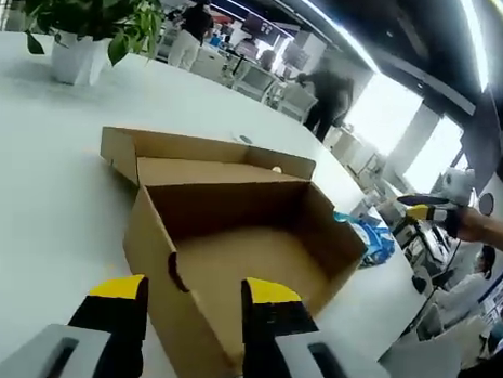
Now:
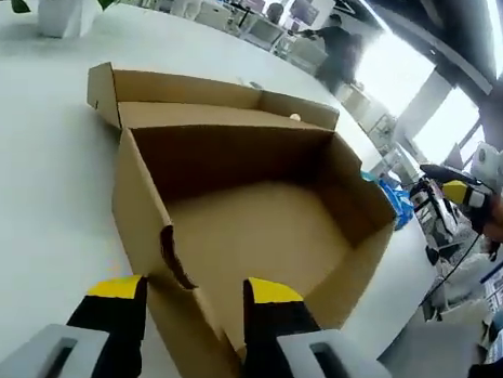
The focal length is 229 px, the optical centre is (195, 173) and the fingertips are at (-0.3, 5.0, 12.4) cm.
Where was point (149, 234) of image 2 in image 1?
[157, 261]
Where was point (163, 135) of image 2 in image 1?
[169, 191]
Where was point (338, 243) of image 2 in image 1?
[314, 276]
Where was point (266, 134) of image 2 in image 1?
[252, 188]
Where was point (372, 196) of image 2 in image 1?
[345, 234]
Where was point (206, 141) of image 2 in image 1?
[200, 194]
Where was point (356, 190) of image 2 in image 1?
[330, 229]
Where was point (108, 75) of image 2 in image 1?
[128, 142]
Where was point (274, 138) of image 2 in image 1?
[259, 190]
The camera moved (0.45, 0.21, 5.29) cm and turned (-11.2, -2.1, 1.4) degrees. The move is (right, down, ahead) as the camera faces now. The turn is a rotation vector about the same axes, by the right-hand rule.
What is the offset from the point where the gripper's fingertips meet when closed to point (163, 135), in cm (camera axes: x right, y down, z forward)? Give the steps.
Match in image 1: (169, 191)
Lens distortion: small
Corrected for the turn = (169, 191) rotated by (11.2, 2.1, -1.4) degrees = (177, 147)
Shift in x = 177 − 163 = 14 px
Pixels from centre = 177 − 195 = -18 px
Depth = (focal length × move right − pixels from centre × move ahead) ÷ shift = (229 × 0.45 − (-18) × 5.29) ÷ 14 = (103.05 − (-95.22)) ÷ 14 = 198.27 ÷ 14 = 14.2 cm
Right of the camera = (x − centre x) × depth ÷ focal length = (163 − 195) × 14.2 ÷ 229 = -2.0 cm
Down from the camera = (y − centre y) × depth ÷ focal length = (135 − 173) × 14.2 ÷ 229 = -2.4 cm
Offset = (right, down, depth) − fingertips = (-2.0, -2.4, 14.2) − (-0.3, 5.0, 12.4) = (-1.7, -7.4, 1.8) cm
Would the fingertips close on that exact spot? no
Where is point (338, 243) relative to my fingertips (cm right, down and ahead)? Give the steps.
Match in image 1: (314, 276)
Lens distortion: too large to triangulate
Depth by eye ≈ 25.6 cm
Right of the camera ≈ 19.3 cm
Down from the camera ≈ 9.4 cm
Offset = (right, down, depth) − fingertips = (19.3, 9.4, 25.6) − (-0.3, 5.0, 12.4) = (19.6, 4.4, 13.2) cm
Would the fingertips close on that exact spot? no
